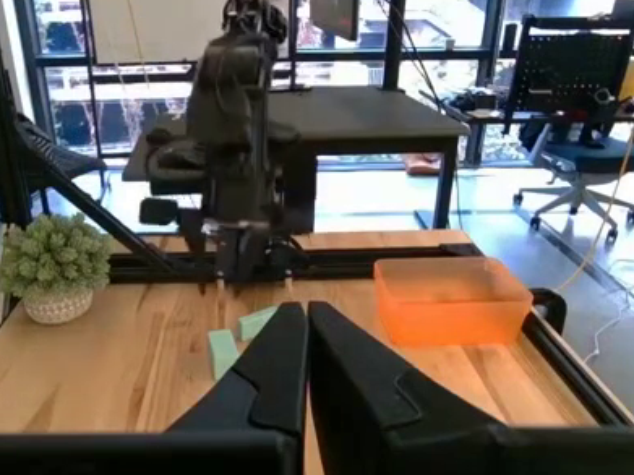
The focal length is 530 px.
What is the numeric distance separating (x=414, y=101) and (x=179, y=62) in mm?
1757

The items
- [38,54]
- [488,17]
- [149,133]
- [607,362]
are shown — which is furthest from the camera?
[488,17]

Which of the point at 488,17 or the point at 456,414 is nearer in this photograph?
the point at 456,414

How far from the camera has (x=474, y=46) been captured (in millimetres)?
3625

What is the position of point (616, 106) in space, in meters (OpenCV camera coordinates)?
(1.266, -0.560, 2.375)

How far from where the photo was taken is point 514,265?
2.82 m

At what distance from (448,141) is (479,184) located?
256.6 centimetres

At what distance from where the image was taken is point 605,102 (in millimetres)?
2358

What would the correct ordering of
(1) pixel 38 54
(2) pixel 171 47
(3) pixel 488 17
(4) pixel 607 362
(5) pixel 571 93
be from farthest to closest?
(3) pixel 488 17, (1) pixel 38 54, (2) pixel 171 47, (5) pixel 571 93, (4) pixel 607 362

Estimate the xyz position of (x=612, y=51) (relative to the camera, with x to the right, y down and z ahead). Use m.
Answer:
(1.206, -0.770, 2.294)

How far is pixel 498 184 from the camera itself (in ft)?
12.08

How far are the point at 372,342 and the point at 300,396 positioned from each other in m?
0.02

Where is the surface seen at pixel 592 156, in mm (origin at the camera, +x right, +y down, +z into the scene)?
(1552, -462, 3161)

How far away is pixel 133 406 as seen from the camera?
57.4cm

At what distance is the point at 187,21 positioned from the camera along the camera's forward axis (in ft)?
8.98

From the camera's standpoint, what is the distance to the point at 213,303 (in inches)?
30.57

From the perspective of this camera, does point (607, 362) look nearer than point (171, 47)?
Yes

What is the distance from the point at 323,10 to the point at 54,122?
2733 millimetres

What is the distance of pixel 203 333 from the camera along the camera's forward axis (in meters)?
0.71

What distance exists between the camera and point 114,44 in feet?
9.08

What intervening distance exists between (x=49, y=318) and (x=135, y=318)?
0.12m

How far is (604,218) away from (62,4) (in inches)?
138.55
